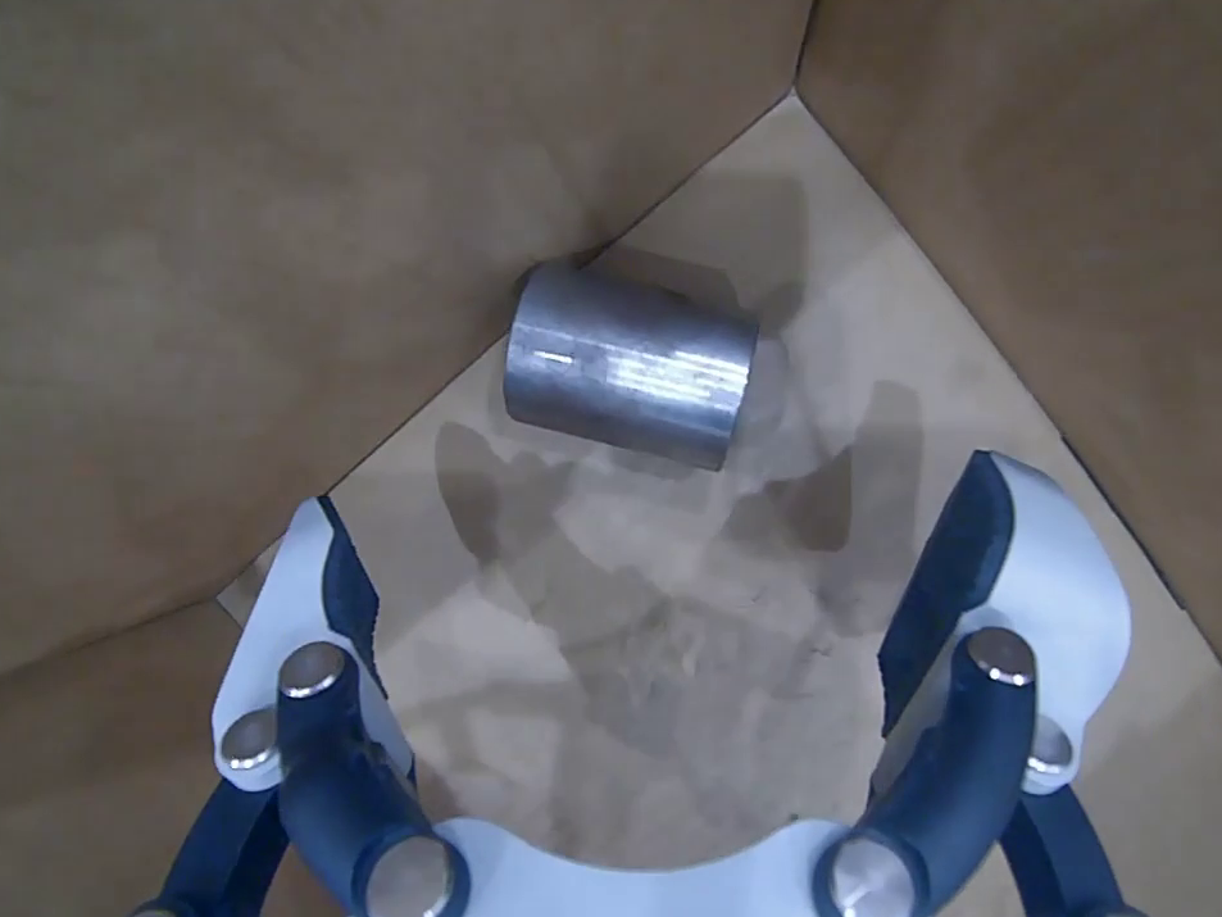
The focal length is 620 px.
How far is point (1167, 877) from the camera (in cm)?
17.1
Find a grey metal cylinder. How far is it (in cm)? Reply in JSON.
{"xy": [617, 362], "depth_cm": 13.2}
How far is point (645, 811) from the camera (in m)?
0.178
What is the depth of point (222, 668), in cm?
16.9
